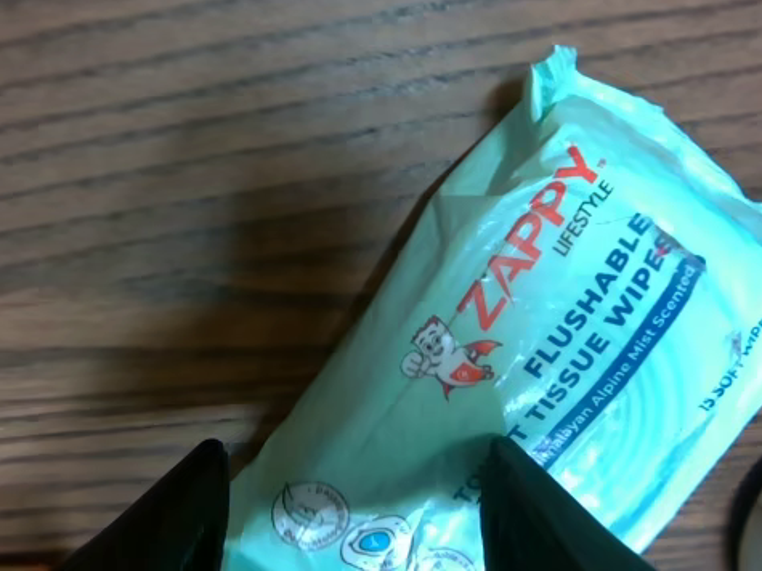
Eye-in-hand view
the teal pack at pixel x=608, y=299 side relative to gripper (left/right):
right
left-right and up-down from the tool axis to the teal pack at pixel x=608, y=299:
right 45 mm; up 31 mm
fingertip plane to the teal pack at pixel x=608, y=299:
7 mm
